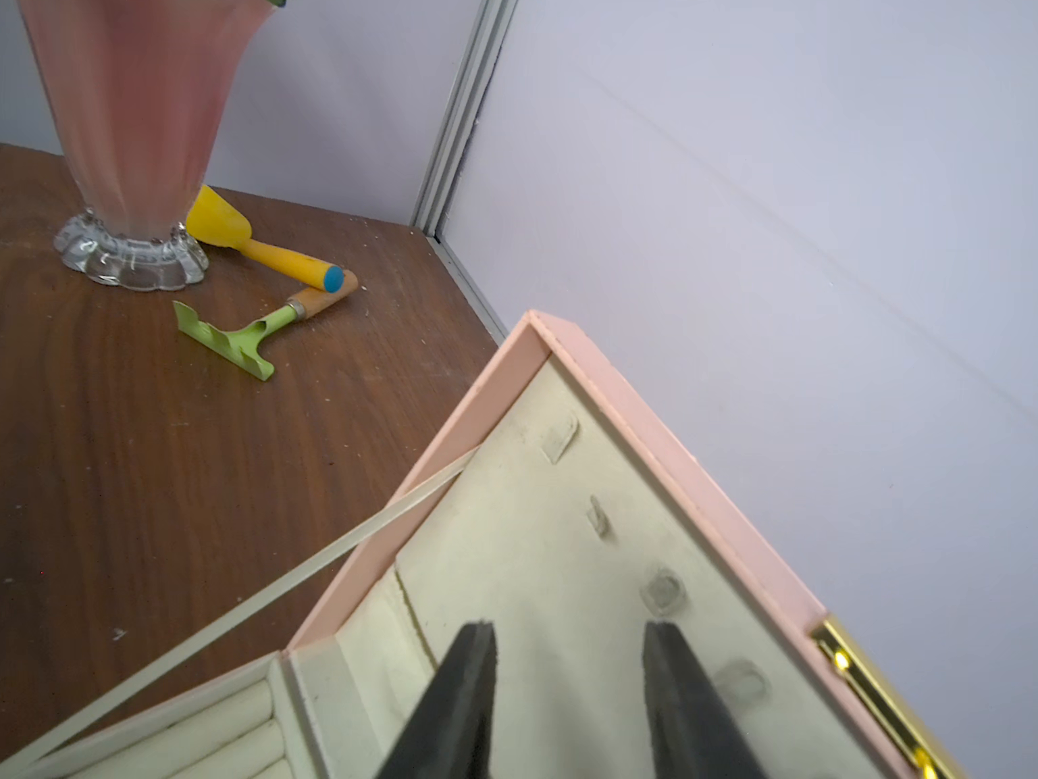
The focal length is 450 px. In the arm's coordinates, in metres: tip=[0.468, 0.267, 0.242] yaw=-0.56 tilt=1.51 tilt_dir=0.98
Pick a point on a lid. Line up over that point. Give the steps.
Lid: pixel (588, 528)
Going straight down, the gripper lands: below the picture
Error right in the picture: about 0.020 m
Error up in the picture: about 0.042 m
Picture right, in the arm's axes = (cos(yaw), sin(yaw)) = (cos(-0.56), sin(-0.56)) = (0.847, -0.531)
Picture up, in the arm's axes = (-sin(yaw), cos(yaw)) = (0.531, 0.847)
Move = error right * picture right + error up * picture up = 0.020 * (0.847, -0.531) + 0.042 * (0.531, 0.847) = (0.039, 0.025) m
Target = tip + move = (0.468, 0.267) + (0.039, 0.025) = (0.507, 0.292) m
Distance to move = sqrt(0.039^2 + 0.025^2) = 0.046 m
Already lined up (within 0.02 m)? 0.046 >= 0.02, so no
